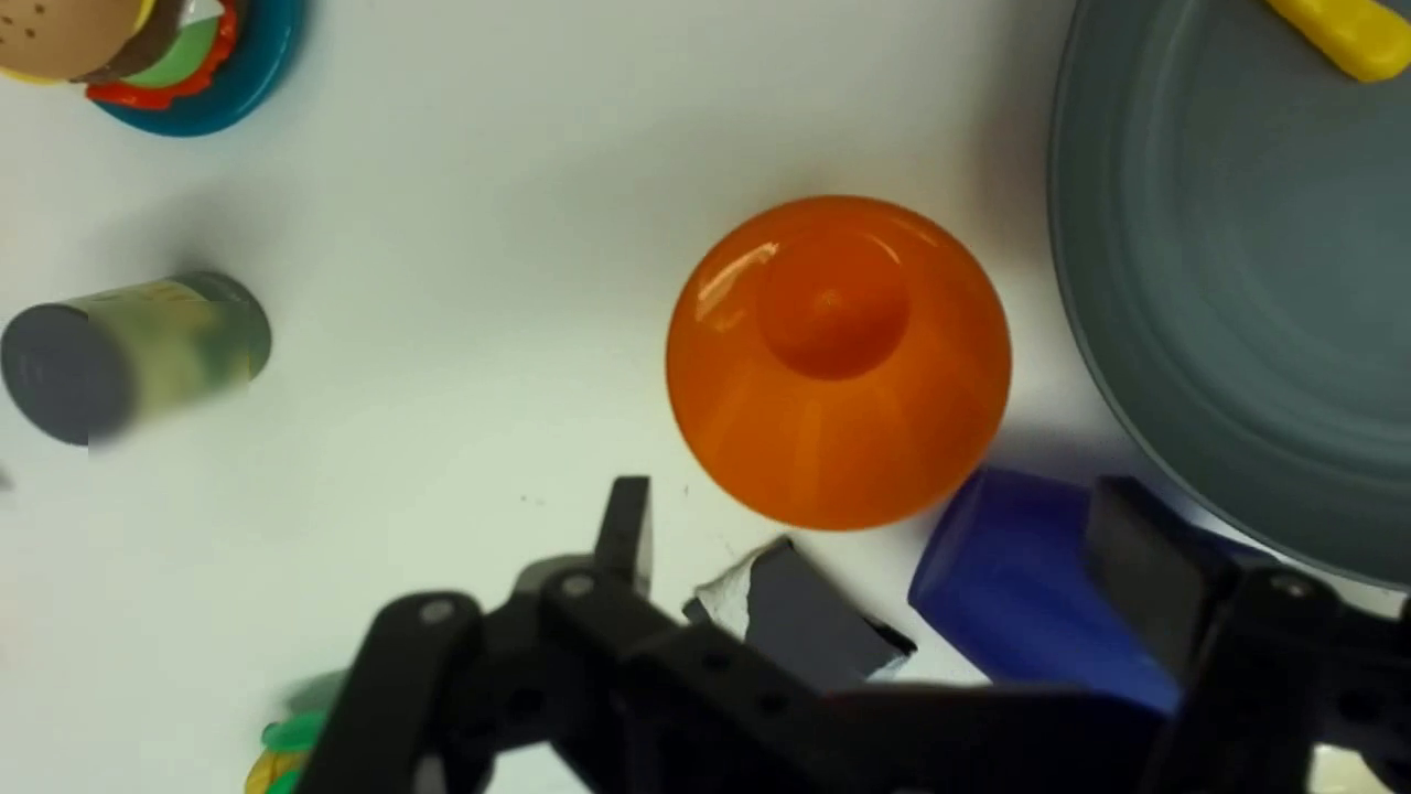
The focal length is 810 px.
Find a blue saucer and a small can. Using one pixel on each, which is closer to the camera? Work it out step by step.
Blue saucer: pixel (198, 114), depth: about 25.7 cm
Small can: pixel (115, 356), depth: about 23.3 cm
Depths: 23.3 < 25.7
Closer: small can
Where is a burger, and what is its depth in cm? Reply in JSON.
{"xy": [139, 47], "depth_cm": 22.3}
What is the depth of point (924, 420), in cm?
19.2
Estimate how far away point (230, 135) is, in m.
0.269
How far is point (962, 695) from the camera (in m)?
0.095
